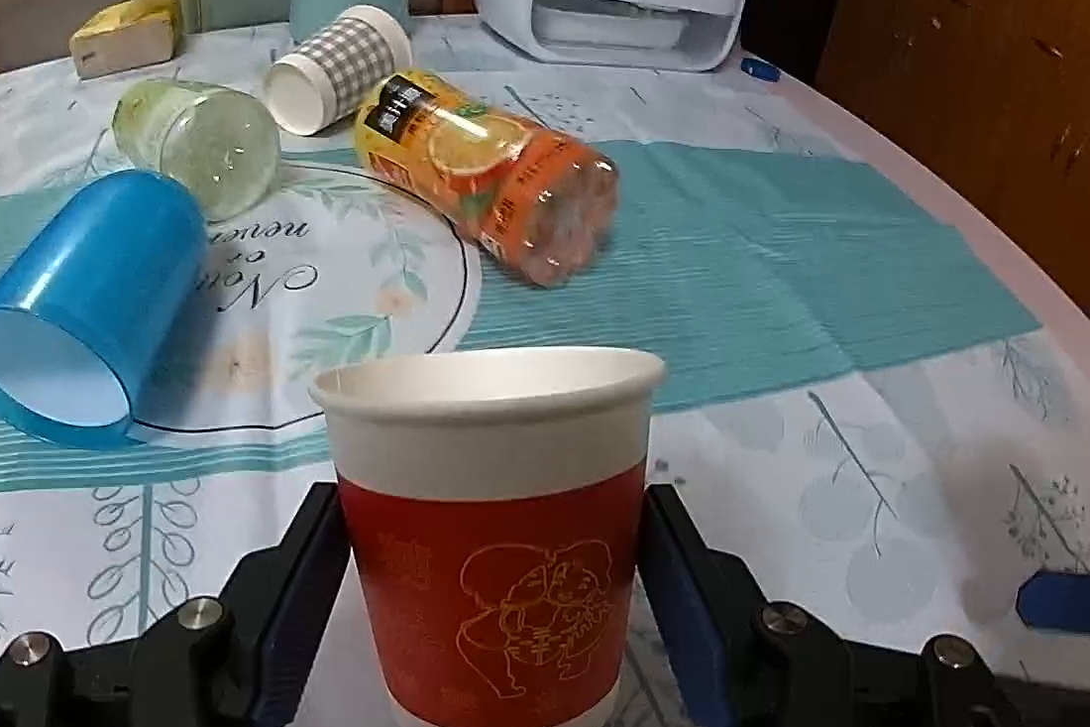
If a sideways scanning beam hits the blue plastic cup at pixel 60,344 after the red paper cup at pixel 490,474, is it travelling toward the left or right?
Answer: Left.
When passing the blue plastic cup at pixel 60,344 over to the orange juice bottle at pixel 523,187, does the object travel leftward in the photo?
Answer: No.
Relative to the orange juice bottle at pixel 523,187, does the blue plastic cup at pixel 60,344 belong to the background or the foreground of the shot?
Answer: The foreground.
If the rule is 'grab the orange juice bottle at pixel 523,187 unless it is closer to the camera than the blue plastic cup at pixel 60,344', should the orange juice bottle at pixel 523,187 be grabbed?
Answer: Yes.
